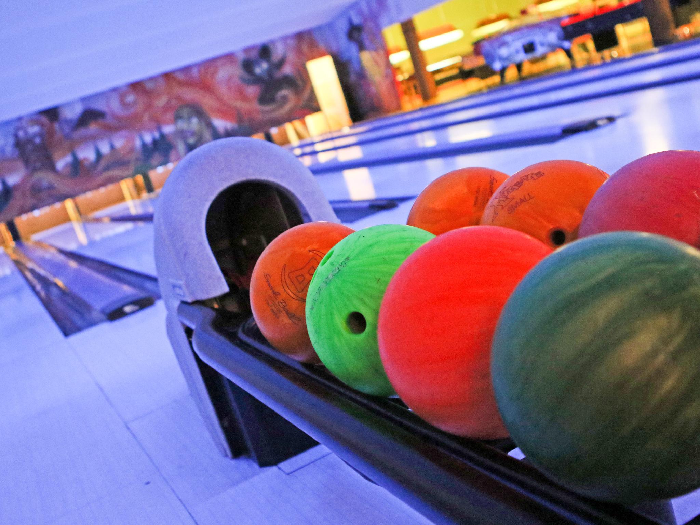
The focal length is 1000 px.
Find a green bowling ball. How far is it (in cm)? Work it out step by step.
Position in the image: (356, 302)
Endpoints: (338, 378), (374, 227)
Apparent size = √((374 - 338)² + (378 - 227)²) = 155 px
Real size ≈ 19.6 cm
Depth = focal length · real size / apparent size = 1000 · 19.6 / 155 = 126.5 cm
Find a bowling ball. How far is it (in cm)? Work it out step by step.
Position in the image: (452, 325)
Endpoints: (429, 421), (475, 226)
Apparent size = √((475 - 429)² + (421 - 226)²) = 200 px
Real size ≈ 22.1 cm
Depth = focal length · real size / apparent size = 1000 · 22.1 / 200 = 110.5 cm
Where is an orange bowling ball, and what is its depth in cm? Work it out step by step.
Position in the image: (290, 285)
Endpoints: (275, 346), (306, 223)
Apparent size = √((306 - 275)² + (346 - 223)²) = 127 px
Real size ≈ 18.4 cm
Depth = focal length · real size / apparent size = 1000 · 18.4 / 127 = 144.9 cm
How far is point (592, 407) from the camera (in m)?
0.930
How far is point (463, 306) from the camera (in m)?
1.078
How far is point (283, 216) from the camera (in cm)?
195.0
